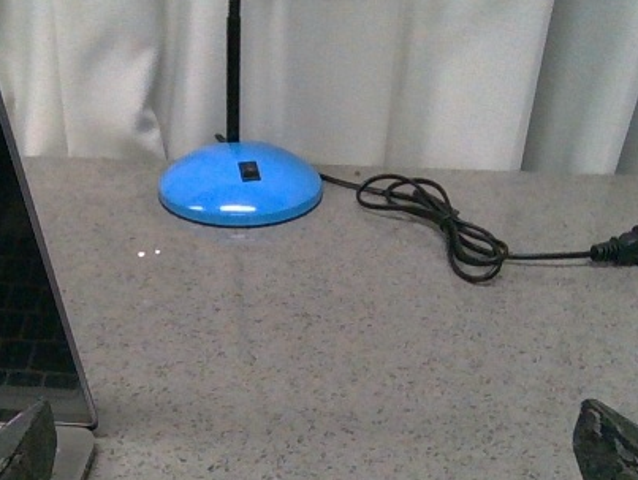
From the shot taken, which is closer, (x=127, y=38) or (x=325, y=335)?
(x=325, y=335)

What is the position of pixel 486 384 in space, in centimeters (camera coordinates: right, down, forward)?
(9.3, 8.0, 35.8)

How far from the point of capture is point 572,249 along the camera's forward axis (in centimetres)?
50.6

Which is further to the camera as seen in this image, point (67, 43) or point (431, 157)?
point (431, 157)

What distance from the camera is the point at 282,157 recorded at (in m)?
0.566

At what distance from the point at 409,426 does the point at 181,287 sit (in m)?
0.185

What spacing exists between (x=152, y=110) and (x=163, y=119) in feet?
0.055

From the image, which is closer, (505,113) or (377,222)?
(377,222)

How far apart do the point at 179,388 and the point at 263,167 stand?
24.9cm

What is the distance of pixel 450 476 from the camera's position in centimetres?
29.7

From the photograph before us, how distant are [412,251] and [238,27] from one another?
23.8 centimetres

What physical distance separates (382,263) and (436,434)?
0.170 metres

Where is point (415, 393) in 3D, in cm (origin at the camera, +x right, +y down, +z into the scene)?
(5.2, 8.4, 34.6)

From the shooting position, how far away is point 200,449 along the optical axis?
299 mm

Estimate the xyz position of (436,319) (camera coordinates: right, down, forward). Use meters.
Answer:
(0.074, 0.051, 0.410)

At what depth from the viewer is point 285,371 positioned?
0.355 metres

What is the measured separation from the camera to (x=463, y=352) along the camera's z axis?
0.382m

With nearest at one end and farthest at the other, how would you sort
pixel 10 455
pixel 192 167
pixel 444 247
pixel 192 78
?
pixel 10 455
pixel 444 247
pixel 192 167
pixel 192 78

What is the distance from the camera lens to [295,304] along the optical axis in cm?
41.4

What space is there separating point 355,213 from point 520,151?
0.683 ft

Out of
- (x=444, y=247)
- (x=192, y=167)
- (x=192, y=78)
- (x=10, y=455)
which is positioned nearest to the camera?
(x=10, y=455)

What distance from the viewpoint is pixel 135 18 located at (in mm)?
558

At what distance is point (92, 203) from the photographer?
0.533 m
